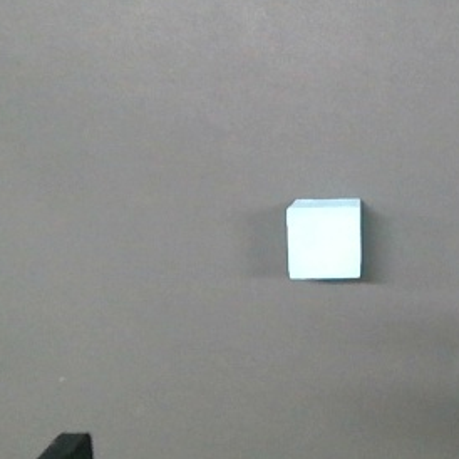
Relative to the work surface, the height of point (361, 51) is 0.0 cm.
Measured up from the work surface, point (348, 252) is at 5.4 cm.
